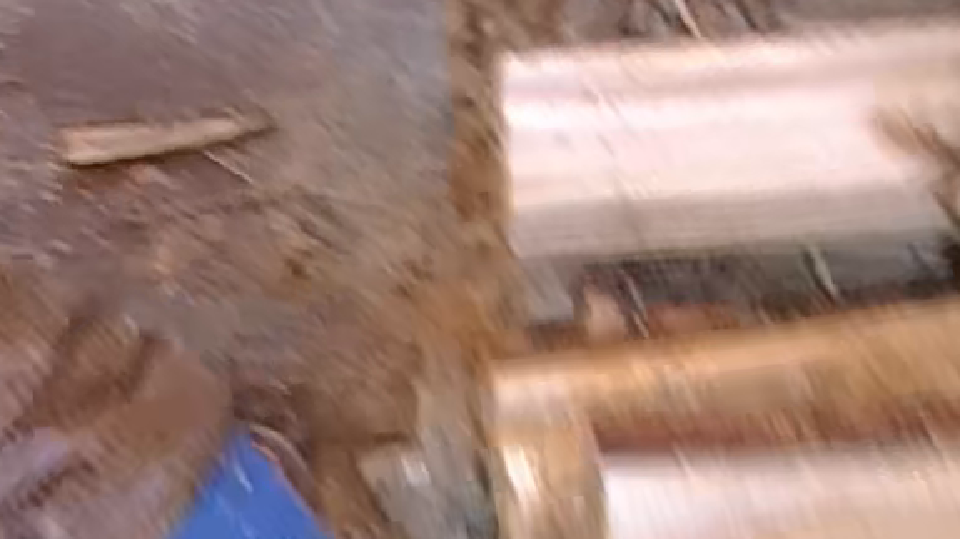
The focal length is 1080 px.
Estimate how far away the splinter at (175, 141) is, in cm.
125.4
